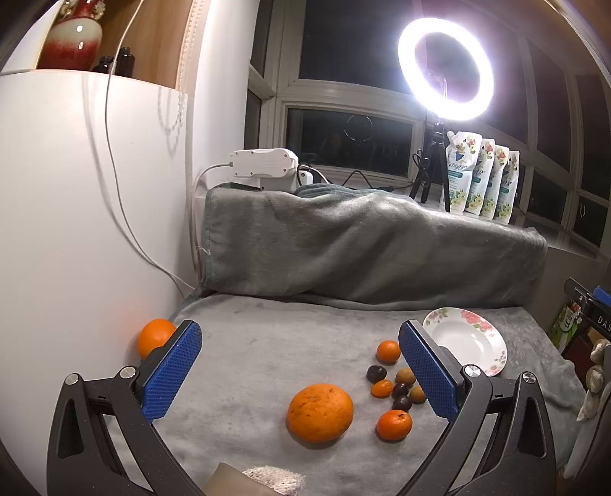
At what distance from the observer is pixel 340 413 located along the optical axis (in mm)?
193

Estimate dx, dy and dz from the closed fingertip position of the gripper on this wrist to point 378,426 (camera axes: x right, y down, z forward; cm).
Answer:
(8.8, 16.1, 7.0)

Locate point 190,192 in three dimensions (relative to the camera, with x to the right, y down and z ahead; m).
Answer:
(-0.212, -0.118, 0.405)

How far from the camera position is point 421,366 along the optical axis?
0.082 meters

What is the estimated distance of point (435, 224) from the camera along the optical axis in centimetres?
37.1

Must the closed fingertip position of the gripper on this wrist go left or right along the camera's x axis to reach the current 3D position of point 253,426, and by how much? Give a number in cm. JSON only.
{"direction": "left", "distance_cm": 5.3}

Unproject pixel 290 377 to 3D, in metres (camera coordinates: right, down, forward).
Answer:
(-0.014, 0.169, 0.286)

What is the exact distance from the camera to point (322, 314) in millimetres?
413

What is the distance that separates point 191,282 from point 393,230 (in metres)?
0.408

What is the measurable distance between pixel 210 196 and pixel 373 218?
0.956 feet

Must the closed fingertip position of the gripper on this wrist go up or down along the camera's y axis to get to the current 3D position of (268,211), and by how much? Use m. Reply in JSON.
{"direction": "up", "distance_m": 0.107}

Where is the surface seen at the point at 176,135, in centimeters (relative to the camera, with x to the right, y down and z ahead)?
(-21.3, -20.3, 32.6)

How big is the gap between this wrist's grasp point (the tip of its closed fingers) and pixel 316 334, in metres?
0.258

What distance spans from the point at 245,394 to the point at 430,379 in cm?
25.2

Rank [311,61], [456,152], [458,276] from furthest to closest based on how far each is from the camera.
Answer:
[311,61]
[456,152]
[458,276]

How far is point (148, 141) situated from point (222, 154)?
26.5cm

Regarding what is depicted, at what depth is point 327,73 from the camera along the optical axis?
87.6 cm

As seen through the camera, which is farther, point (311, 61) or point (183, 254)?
point (311, 61)

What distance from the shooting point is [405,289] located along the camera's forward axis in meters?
0.426

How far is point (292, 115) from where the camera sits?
1.028m

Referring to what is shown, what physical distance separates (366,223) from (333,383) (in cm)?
25.7

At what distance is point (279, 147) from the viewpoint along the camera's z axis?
1078 millimetres

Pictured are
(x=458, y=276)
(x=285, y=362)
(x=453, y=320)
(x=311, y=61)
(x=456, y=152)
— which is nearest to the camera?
(x=285, y=362)

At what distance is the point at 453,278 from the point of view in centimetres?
41.0

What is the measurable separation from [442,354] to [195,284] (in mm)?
483

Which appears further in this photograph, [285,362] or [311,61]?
[311,61]

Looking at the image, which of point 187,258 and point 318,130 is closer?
point 187,258
